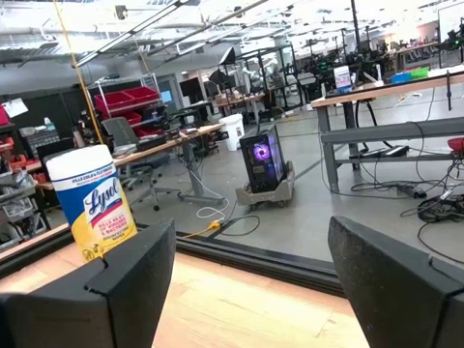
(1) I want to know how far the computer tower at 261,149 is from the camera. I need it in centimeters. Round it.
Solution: The computer tower at 261,149 sits about 251 centimeters away.
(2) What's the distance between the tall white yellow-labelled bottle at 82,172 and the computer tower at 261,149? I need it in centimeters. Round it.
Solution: It's about 209 centimeters.
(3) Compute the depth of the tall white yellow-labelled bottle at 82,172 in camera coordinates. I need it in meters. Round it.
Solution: It's 0.50 meters away.
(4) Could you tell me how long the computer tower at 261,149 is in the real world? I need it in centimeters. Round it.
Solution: close to 49 centimeters
